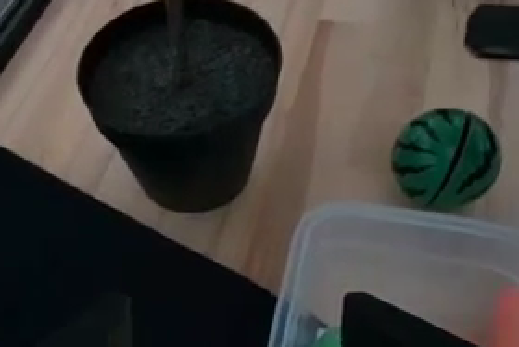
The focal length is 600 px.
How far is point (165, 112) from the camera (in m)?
0.357
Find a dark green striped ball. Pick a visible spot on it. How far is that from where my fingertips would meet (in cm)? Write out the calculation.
Where the fingertips would meet: at (241, 326), depth ≈ 11.0 cm
Dark green striped ball: at (445, 158), depth ≈ 35.9 cm
Forward = object depth − fingertip depth = 35.9 − 11.0 = 24.9 cm
Right of the fingertips ≈ 14.6 cm
Down from the fingertips ≈ -5.6 cm
Total distance = √(forward² + right² + down²) = √(24.9² + 14.6² + (-5.6)²) = 29.4 cm
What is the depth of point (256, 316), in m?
0.362
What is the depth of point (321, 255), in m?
0.317
